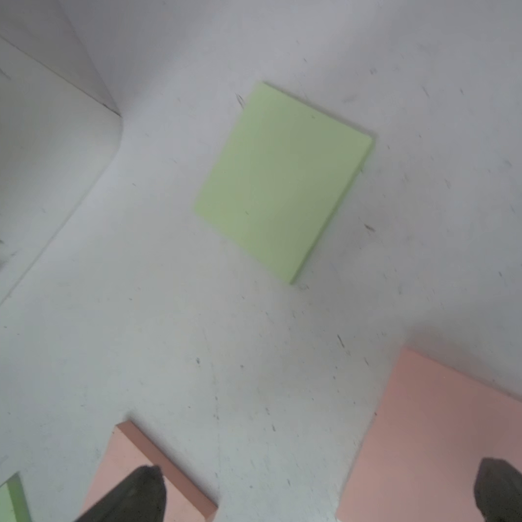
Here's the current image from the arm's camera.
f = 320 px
- Robot, is the pink note at <466, 438> under 34 mm from your finger tips?
- No.
